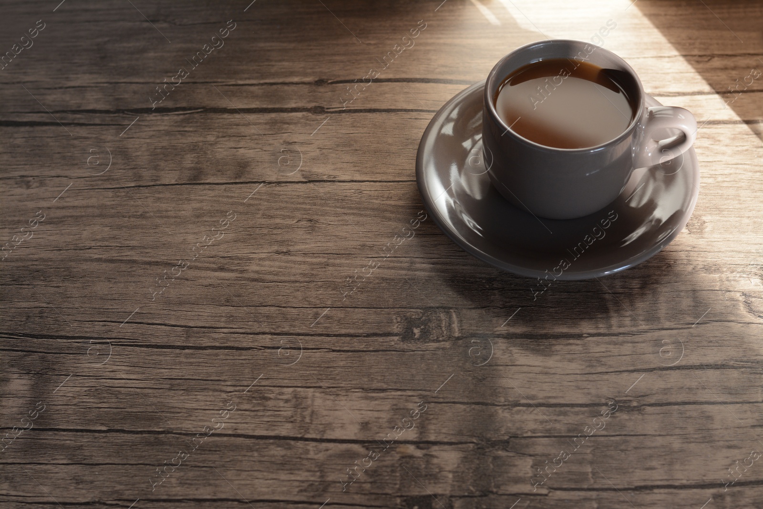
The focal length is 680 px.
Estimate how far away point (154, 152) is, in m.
0.424
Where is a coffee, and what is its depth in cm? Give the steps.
Pixel: (565, 104)
Edges: (494, 99), (635, 108)
Size in pixels = sqrt((635 - 494)^2 + (108 - 99)^2) = 141 px
Real size: about 7.1 cm
Distance = focal length * real size / size in pixels = 680 * 7.1 / 141 = 34.2 cm
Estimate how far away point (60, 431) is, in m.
0.334
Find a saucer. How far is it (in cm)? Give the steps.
Pixel: (535, 234)
Edges: (416, 177), (677, 234)
Size in pixels = sqrt((677 - 416)^2 + (234 - 177)^2) = 267 px
Real size: about 13.7 cm
Distance = focal length * real size / size in pixels = 680 * 13.7 / 267 = 34.9 cm
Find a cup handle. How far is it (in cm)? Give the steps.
Pixel: (668, 145)
Edges: (635, 167), (687, 110)
Size in pixels = sqrt((687 - 635)^2 + (167 - 110)^2) = 77 px
Real size: about 3.8 cm
Distance = focal length * real size / size in pixels = 680 * 3.8 / 77 = 33.6 cm
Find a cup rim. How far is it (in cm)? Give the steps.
Pixel: (548, 147)
Edges: (485, 83), (643, 108)
Size in pixels = sqrt((643 - 485)^2 + (108 - 83)^2) = 160 px
Real size: about 7.5 cm
Distance = focal length * real size / size in pixels = 680 * 7.5 / 160 = 31.9 cm
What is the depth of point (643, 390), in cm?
32.2
